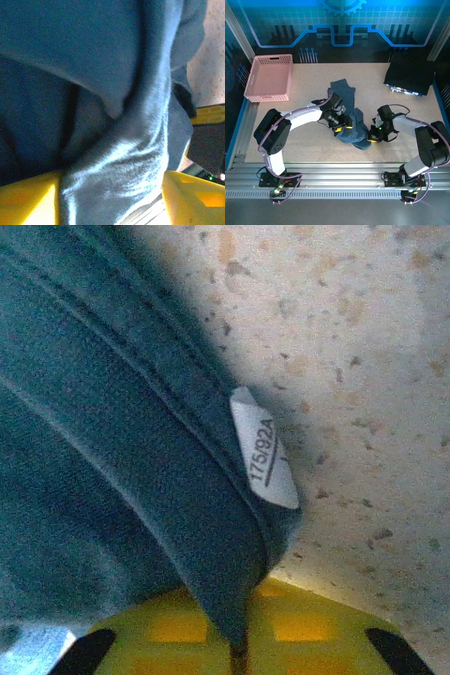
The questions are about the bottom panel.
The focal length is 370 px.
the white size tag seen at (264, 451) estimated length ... 23 mm
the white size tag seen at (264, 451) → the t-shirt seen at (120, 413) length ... 25 mm
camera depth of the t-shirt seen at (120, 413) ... 60 mm
